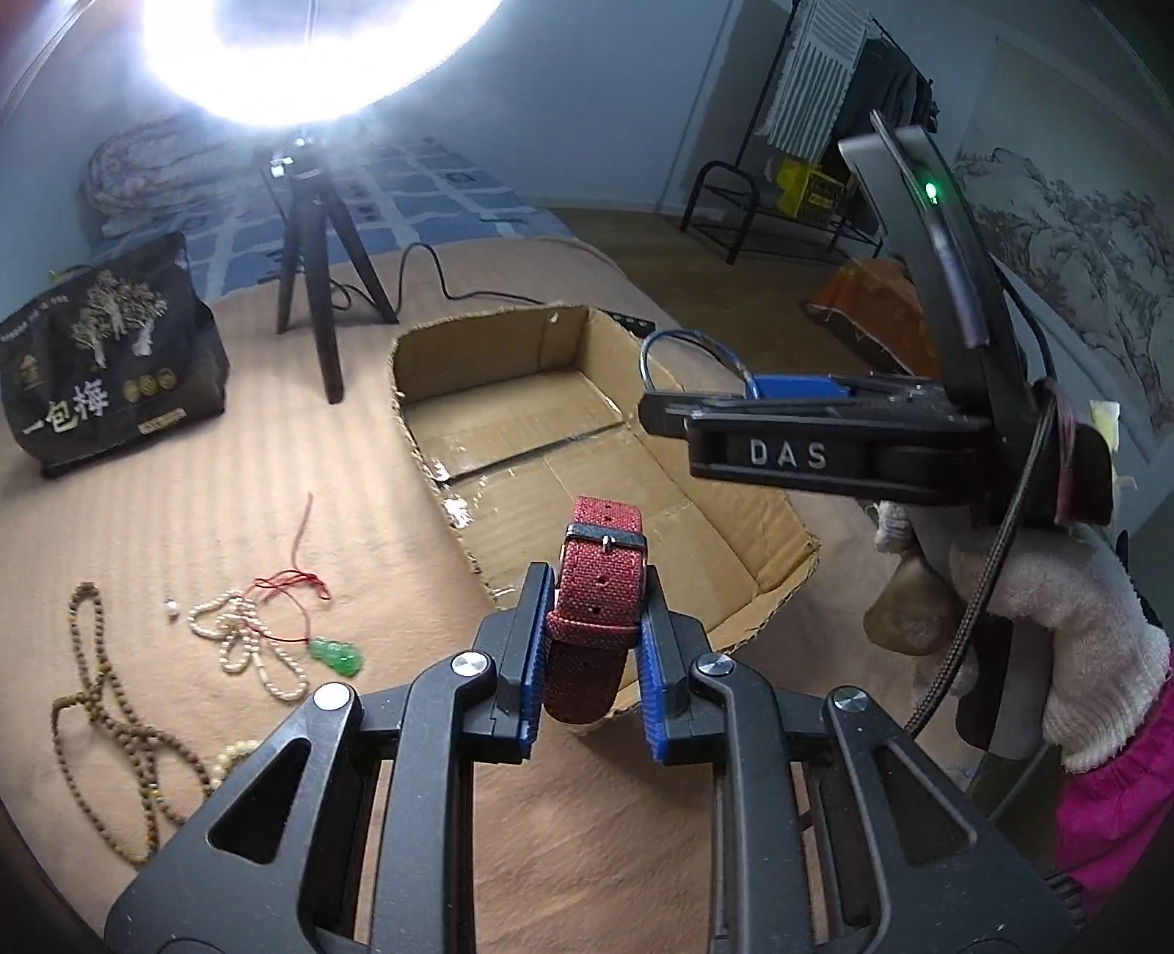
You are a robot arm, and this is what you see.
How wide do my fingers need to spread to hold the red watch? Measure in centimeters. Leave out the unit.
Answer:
1.9
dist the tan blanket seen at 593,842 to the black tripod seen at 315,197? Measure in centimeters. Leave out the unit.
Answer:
43.3
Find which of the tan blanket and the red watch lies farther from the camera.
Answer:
tan blanket
